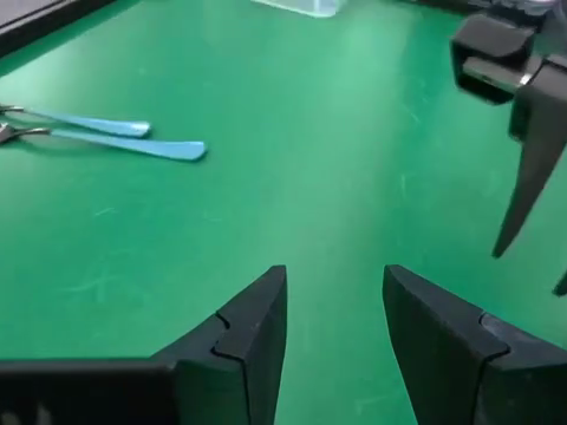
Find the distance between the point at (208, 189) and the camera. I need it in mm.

That's 269mm.

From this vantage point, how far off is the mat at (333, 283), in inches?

Maybe 8.8in.

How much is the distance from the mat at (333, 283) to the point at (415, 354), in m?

About 0.140m, straight-line.

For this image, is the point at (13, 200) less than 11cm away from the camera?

No

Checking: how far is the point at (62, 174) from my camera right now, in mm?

272mm.

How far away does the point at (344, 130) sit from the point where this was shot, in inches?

Close to 12.8in.

